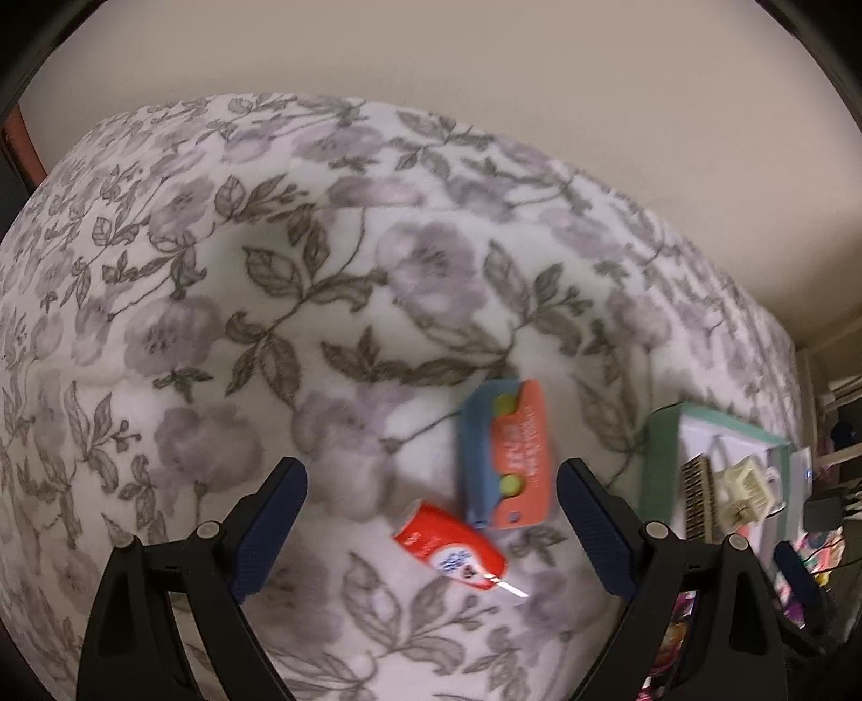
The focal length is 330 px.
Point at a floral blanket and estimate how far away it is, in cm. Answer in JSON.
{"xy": [235, 283], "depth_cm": 16.5}
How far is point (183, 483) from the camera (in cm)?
12.7
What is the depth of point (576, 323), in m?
0.191
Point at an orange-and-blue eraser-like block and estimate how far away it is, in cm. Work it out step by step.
Position in the image: (504, 422)
Edge pixels: (460, 457), (549, 449)
Span in pixels = √((549 − 460)² + (457 − 449)²) = 89 px
Real span ≈ 4.1 cm
Depth = focal length × real span ÷ span in pixels = 330 × 4.1 ÷ 89 = 15.2 cm
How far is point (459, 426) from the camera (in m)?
0.161
